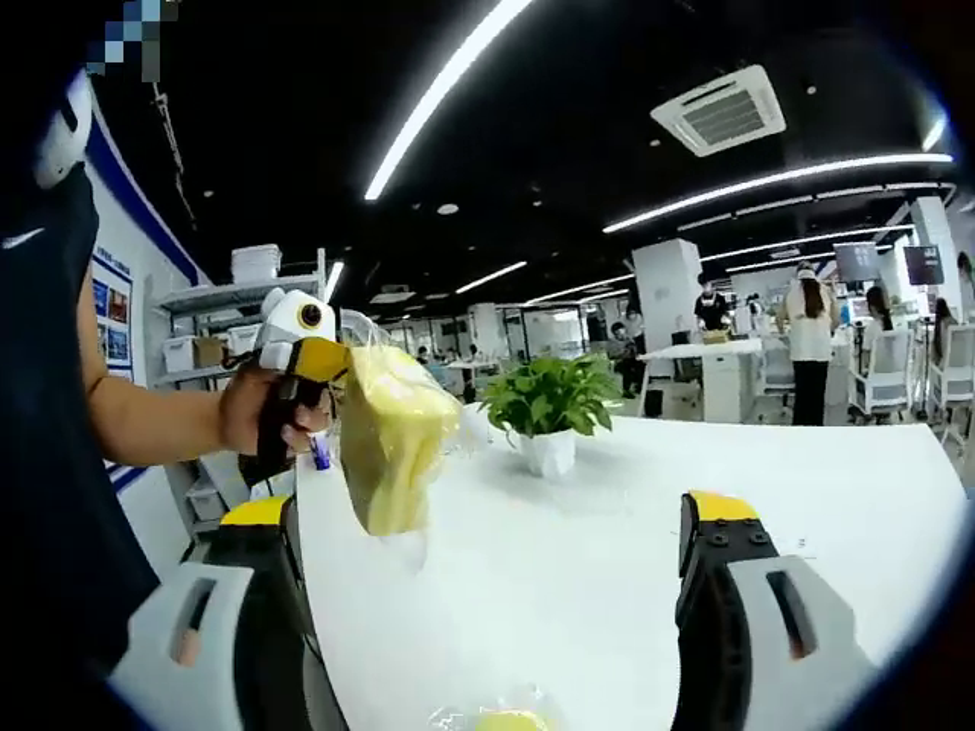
(1) Estimate the width of the green plant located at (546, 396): is it above 40 cm?
Solution: no
(2) Going by the image alone, is the soft yellow silicone block located at (398, 414) on the right or the left of the green plant?
Solution: left
(3) To put the white strip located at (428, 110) at the green plant, which way in the frame must it move? Answer with up or down.
Solution: down
(4) Tell me whether the soft yellow silicone block located at (398, 414) has to head closer to the camera or farther from the camera to reach the white strip.
Solution: farther
(5) Which is true of the green plant compared with the white strip: it is farther from the camera, or it is closer to the camera?
Solution: closer
(6) If you start at the soft yellow silicone block located at (398, 414) and move toward the white strip in the picture, do you go down or up?
Solution: up
